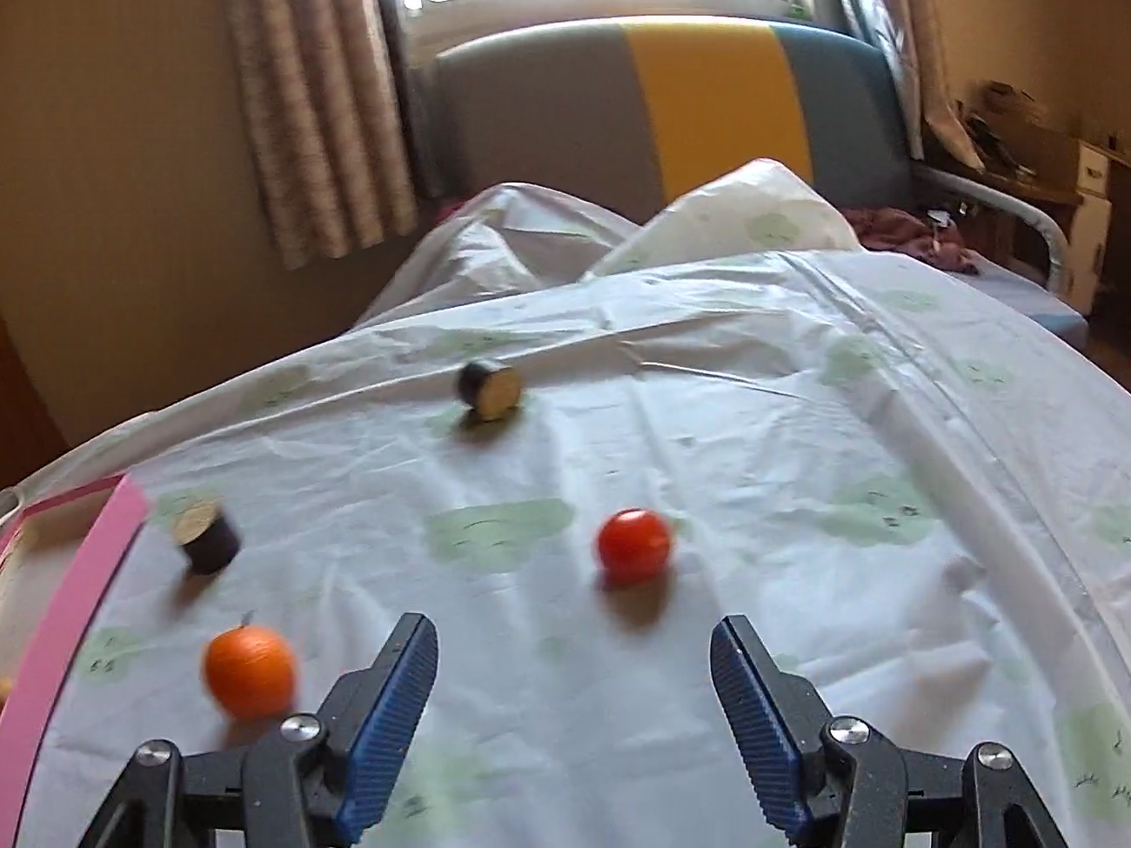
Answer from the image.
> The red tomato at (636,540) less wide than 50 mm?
Yes
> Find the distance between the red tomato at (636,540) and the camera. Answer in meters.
0.20 m
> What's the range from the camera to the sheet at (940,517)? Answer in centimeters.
20 cm
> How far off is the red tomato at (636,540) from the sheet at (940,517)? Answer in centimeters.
14 cm
